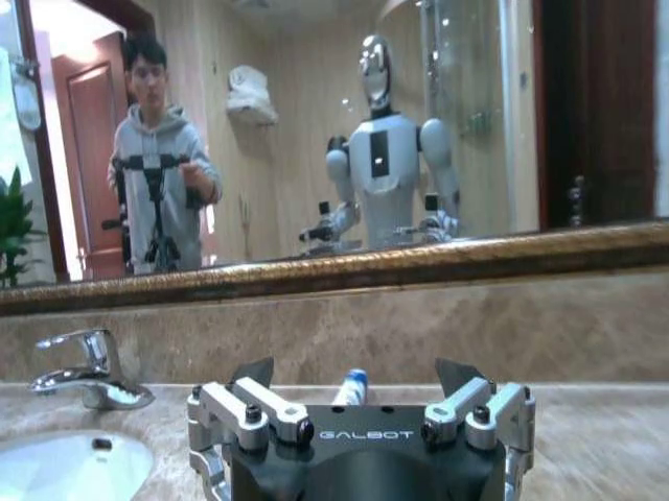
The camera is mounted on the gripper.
Prompt: What's the range from the camera to the tube at <351, 386>?
Response: Approx. 1.7 feet

Prompt: What's the range from the camera to the surface at <631, 364>?
Response: Approx. 1.6 feet

Prompt: What's the range from the camera to the surface at <630, 144>?
Response: Approx. 3.6 feet

Prompt: What's the range from the camera to the surface at <550, 243>?
Response: Approx. 1.6 feet

Prompt: What's the range from the camera to the surface at <582, 147>?
Response: Approx. 4.6 feet

Prompt: What's the range from the camera to the surface at <306, 138>?
Response: Approx. 10.5 feet

Prompt: Estimate depth: the surface at <290, 56>.
Response: Approx. 10.4 feet

Prompt: How far off is the surface at <226, 122> from whoever took this picture?
Response: Approx. 8.3 feet

